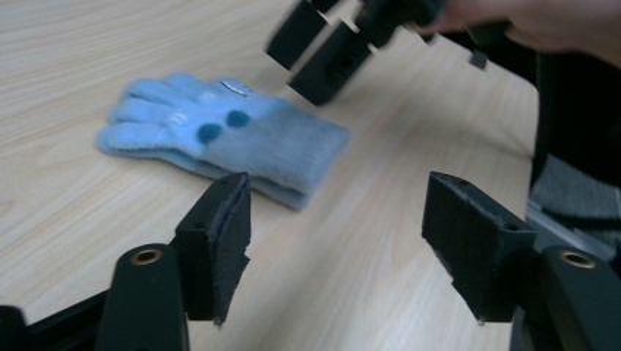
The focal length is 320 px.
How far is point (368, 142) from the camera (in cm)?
24.0
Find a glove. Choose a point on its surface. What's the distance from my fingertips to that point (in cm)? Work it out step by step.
Where the fingertips would meet: at (337, 196), depth: about 11.4 cm
Glove: at (220, 129), depth: about 17.4 cm
Forward = object depth - fingertip depth = 17.4 - 11.4 = 6.0 cm
Right of the fingertips: about -5.9 cm
Down from the fingertips: about -3.3 cm
Total distance = sqrt(forward^2 + right^2 + down^2) = sqrt(6.0^2 + (-5.9)^2 + (-3.3)^2) = 9.0 cm
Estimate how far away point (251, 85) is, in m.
0.248
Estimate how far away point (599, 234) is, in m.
1.169
